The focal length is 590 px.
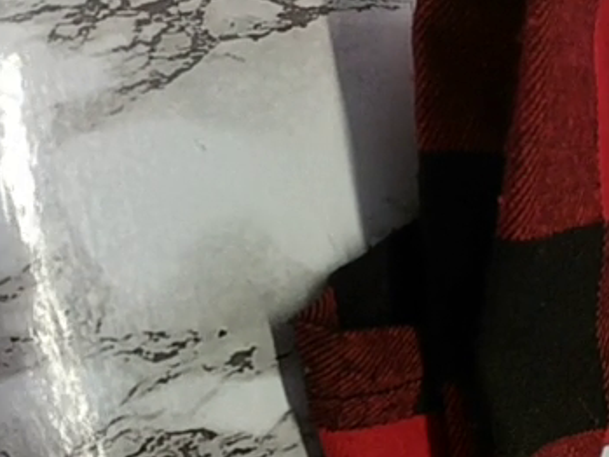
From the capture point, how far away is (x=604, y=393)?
9.1 cm

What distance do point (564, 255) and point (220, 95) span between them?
0.061m

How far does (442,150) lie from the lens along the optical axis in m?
0.094

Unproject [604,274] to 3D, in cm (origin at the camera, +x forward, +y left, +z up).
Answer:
(9.0, -5.0, -0.7)

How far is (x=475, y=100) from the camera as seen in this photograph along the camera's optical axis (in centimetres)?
9.1

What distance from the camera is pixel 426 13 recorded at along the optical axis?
0.299 feet

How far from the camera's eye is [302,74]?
0.103 m

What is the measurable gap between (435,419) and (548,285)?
0.031 metres

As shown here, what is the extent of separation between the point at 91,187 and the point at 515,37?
0.224 ft

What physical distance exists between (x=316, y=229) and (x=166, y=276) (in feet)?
0.091

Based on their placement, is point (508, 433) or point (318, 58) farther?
point (318, 58)

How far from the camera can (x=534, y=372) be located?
8.6cm

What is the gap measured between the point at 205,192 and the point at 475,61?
1.88 inches

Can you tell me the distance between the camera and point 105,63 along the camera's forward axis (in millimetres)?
85

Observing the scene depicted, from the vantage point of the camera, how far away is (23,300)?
2.99 inches

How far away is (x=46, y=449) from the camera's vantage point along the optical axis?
7.5cm

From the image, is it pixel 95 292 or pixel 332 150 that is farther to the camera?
pixel 332 150

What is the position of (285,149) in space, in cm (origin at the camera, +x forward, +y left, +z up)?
(10.0, 0.3, 1.3)

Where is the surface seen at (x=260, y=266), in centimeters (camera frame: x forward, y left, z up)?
(9.6, 0.7, -0.6)
